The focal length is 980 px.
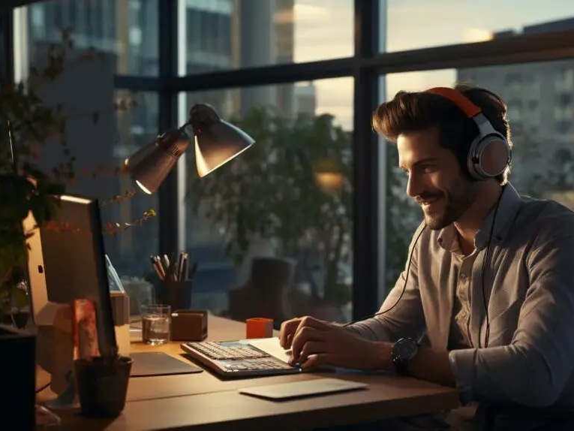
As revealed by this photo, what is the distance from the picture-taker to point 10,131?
1.46 m

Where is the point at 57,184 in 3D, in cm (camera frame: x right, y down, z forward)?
(-35, -5, 150)

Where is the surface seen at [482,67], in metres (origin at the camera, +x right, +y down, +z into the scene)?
(0.83, -0.63, 4.14)

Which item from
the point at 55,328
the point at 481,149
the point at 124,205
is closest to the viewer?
the point at 55,328

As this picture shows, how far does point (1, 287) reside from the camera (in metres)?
1.54

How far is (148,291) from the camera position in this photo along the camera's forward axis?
3066 mm

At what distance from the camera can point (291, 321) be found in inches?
91.5

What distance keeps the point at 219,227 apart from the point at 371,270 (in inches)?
53.2

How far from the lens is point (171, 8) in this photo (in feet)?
20.1

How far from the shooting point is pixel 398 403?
186 cm

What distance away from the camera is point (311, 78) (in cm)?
500

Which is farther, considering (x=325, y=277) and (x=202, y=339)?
(x=325, y=277)

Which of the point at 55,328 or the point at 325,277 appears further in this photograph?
the point at 325,277

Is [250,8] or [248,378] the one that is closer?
[248,378]

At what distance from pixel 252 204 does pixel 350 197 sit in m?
0.81

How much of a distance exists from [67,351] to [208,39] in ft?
13.9

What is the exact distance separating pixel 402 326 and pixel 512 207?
1.53ft

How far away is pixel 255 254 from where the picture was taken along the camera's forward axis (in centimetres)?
551

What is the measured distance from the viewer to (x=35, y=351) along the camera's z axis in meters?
1.50

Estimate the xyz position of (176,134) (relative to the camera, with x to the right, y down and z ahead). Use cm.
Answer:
(-29, -21, 259)

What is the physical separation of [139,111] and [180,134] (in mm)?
3545

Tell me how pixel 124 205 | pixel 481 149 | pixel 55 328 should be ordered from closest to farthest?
pixel 55 328
pixel 481 149
pixel 124 205

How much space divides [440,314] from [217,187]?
3.35 meters
